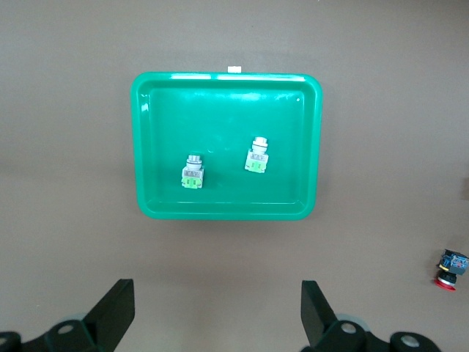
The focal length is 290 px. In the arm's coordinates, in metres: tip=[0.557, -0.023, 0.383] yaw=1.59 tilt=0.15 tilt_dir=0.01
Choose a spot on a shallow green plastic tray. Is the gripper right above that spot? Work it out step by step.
Shallow green plastic tray: at (210, 115)
Going straight down, the gripper lands at: (231, 162)
Offset right in the picture ≈ -0.035 m
Offset up in the picture ≈ 0.090 m
Picture right, in the arm's axes = (cos(yaw), sin(yaw)) = (cos(1.59), sin(1.59)) = (-0.019, 1.000)
Picture up, in the arm's axes = (-sin(yaw), cos(yaw)) = (-1.000, -0.019)
Move = offset right * picture right + offset up * picture up = -0.035 * (-0.019, 1.000) + 0.090 * (-1.000, -0.019) = (-0.089, -0.037) m
Goal = tip + move = (0.557, -0.023) + (-0.089, -0.037) = (0.468, -0.060) m
Length of the move = sqrt((-0.089)^2 + (-0.037)^2) = 0.096 m
Lined up (within 0.02 m)? 0.096 >= 0.02, so no
